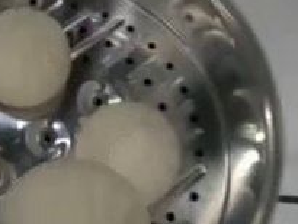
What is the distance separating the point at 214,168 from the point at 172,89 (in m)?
0.069

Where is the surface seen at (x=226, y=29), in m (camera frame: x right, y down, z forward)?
(0.050, -0.056, 0.345)

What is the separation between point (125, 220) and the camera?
8.85 inches

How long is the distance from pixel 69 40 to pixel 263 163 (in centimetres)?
17.7

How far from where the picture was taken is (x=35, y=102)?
343 millimetres

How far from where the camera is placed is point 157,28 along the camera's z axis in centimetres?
40.6

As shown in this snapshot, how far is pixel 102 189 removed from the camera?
0.226m

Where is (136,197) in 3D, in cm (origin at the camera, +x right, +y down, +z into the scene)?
(-0.7, 4.1, 23.5)

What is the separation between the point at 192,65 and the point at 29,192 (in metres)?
0.213

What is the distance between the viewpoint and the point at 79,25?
39.1 cm

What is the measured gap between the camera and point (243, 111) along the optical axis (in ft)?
1.153

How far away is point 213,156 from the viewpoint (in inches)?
14.79

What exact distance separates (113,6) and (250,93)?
0.456 feet

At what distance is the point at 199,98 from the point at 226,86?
27mm

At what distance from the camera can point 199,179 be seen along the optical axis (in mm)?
367

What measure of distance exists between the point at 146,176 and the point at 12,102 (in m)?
0.111

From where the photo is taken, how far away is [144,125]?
12.76 inches

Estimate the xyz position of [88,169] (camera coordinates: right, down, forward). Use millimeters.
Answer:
(-30, 28, 231)
